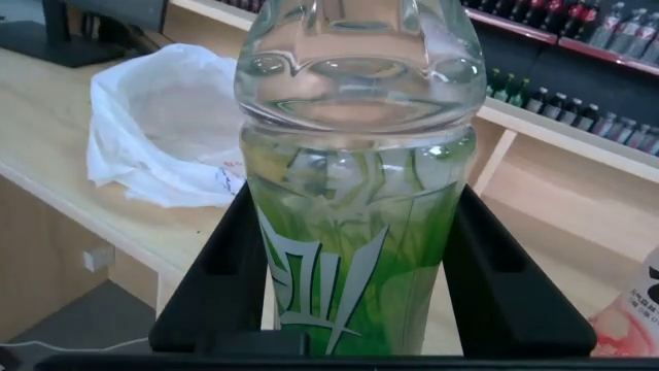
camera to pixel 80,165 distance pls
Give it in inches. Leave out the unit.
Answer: 17.0
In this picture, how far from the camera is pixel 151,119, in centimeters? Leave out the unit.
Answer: 51.1
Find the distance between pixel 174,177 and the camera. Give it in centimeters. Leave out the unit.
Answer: 40.8
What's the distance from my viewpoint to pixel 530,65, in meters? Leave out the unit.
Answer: 1.910
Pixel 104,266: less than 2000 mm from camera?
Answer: yes
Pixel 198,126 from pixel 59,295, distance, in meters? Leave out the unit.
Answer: 1.080
